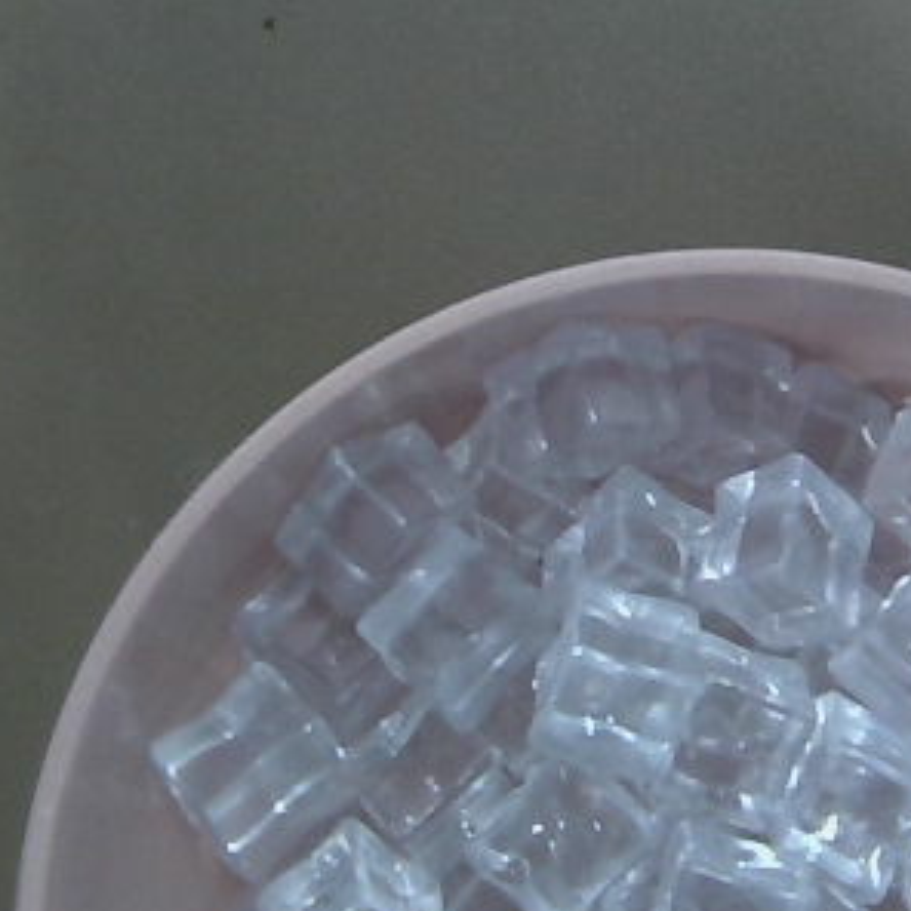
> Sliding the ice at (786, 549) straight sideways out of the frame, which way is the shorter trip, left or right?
Right
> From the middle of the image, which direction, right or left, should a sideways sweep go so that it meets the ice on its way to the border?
Right
